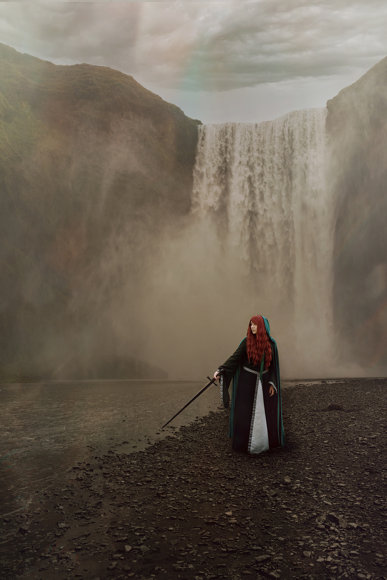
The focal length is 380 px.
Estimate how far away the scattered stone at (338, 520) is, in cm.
418.4
